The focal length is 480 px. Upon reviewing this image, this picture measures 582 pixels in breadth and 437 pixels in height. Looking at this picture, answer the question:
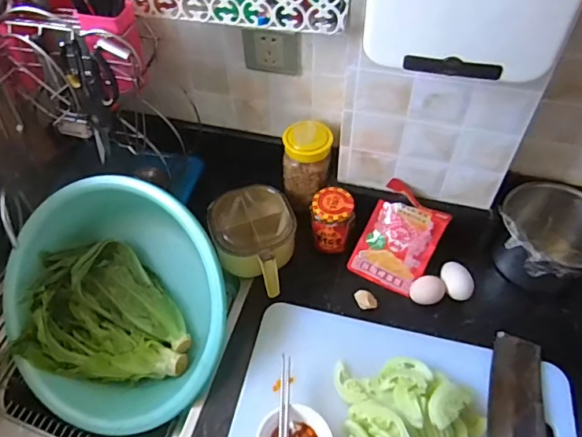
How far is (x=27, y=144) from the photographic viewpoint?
802 mm

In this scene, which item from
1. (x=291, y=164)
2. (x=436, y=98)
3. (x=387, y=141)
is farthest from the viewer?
(x=291, y=164)

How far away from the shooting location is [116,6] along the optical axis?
56.3 centimetres

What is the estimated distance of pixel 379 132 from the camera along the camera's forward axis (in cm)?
71.7

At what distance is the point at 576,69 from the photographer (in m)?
0.690

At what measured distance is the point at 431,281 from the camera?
785 millimetres

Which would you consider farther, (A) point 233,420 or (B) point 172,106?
(B) point 172,106

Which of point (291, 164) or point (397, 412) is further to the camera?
point (291, 164)

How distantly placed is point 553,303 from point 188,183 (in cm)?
63.9

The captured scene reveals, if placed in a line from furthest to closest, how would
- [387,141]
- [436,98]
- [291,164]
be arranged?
[291,164] > [387,141] > [436,98]

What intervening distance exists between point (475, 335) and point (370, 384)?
0.184m

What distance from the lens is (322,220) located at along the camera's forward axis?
30.44 inches

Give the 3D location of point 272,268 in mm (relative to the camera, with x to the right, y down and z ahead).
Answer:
(-32, 77, 757)

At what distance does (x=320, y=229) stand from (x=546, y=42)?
1.413 ft

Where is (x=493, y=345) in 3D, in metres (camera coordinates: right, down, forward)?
(0.296, 0.183, 0.740)

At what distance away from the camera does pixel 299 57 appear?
73.6 centimetres

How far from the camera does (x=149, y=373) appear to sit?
30.60 inches

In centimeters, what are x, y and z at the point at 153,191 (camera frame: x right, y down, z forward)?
(-20.7, -4.2, 70.0)

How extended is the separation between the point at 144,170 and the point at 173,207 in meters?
0.251

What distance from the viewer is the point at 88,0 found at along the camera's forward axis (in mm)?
586

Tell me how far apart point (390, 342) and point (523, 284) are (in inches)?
9.58

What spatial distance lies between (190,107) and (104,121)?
17.1cm

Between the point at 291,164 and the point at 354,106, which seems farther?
the point at 291,164
